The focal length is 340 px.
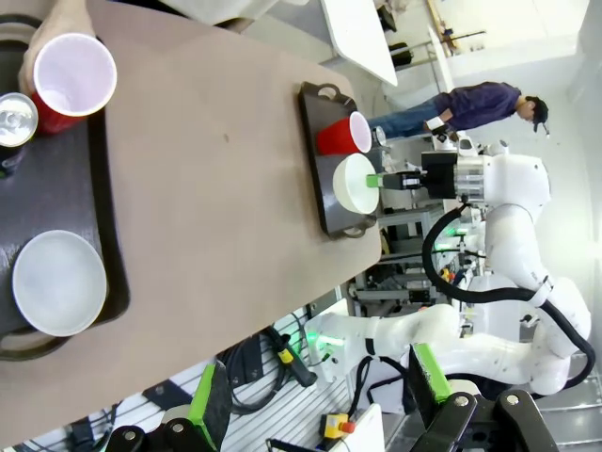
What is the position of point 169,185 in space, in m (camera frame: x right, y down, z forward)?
(-0.197, -0.068, 0.486)

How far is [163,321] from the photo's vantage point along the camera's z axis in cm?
45.6

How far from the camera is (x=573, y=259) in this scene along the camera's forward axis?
3410 millimetres

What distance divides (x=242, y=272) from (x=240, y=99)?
32.8 centimetres

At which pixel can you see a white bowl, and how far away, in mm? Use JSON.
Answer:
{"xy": [59, 282], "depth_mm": 324}

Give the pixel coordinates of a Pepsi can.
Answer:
(13, 118)

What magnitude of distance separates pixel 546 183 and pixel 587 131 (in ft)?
13.663

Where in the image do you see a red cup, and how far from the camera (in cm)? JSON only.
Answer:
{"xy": [71, 79], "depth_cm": 32.1}

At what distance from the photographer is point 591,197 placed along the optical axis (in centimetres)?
315.5

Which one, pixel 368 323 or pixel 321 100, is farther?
pixel 368 323

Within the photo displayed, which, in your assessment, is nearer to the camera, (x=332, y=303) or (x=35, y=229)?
(x=35, y=229)

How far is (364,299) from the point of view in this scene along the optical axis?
274.4 cm

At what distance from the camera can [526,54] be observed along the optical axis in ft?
8.824

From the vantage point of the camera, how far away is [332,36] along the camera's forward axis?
1038 mm

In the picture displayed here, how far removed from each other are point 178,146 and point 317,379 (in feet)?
2.601

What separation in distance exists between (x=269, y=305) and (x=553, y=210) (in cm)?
436.9

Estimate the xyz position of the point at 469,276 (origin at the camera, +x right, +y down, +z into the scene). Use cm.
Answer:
(137.2, 36.5, 252.5)

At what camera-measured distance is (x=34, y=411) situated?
0.278 m

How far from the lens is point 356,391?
3.641 feet

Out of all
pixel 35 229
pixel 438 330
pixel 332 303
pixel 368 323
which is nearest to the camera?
pixel 35 229
